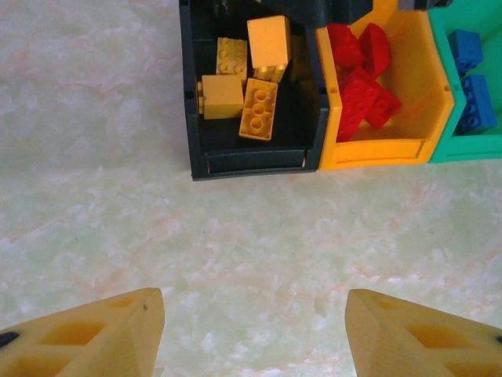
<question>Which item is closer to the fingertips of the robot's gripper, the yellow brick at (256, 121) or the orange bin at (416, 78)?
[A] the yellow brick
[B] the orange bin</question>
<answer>[A]</answer>
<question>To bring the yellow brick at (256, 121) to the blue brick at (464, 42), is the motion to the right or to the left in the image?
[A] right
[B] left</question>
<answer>[A]</answer>
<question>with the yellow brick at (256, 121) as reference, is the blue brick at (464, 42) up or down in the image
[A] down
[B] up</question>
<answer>[B]</answer>
